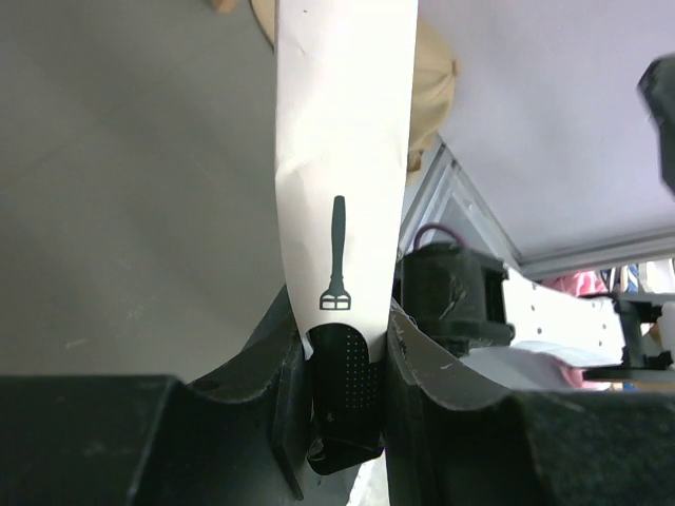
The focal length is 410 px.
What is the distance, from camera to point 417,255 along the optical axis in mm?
302

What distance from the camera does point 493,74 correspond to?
0.488 meters

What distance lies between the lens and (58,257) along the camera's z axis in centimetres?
24.8

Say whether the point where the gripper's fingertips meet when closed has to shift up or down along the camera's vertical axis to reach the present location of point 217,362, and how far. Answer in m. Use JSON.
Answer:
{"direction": "down", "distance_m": 0.061}

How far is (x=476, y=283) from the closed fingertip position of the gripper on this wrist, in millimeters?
169

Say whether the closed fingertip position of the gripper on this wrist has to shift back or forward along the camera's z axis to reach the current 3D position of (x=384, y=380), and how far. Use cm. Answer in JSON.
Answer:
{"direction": "back", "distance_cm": 4.0}

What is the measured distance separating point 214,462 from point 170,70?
346 millimetres

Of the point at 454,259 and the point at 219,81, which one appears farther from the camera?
the point at 219,81

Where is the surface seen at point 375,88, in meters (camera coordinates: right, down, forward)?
(0.008, -0.038, 0.093)

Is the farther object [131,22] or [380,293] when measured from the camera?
[131,22]

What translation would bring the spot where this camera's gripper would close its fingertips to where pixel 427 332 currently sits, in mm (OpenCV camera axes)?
(57, 34, 130)

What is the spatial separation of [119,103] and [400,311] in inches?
10.75

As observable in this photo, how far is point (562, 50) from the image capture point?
0.441 metres

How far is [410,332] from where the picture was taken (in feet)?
0.349

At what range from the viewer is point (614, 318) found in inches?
15.96

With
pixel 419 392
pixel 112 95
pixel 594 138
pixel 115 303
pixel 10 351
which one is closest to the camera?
pixel 419 392

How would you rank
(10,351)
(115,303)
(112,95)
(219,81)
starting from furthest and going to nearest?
(219,81) > (112,95) > (115,303) > (10,351)

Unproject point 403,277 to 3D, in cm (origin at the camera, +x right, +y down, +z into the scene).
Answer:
(4.5, 1.8, 30.5)

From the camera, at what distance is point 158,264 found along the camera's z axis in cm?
28.8

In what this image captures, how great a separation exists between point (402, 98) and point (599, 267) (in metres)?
0.619

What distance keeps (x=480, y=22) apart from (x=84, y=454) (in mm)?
530

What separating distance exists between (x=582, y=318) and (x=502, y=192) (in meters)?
0.278

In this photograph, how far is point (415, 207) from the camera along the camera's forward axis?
19.90 inches

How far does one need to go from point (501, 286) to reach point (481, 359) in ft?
0.841

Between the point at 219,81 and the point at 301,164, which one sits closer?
the point at 301,164

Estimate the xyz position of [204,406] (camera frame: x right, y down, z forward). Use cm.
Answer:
(-1.4, 1.6, 4.3)

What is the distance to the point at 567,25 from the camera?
16.67 inches
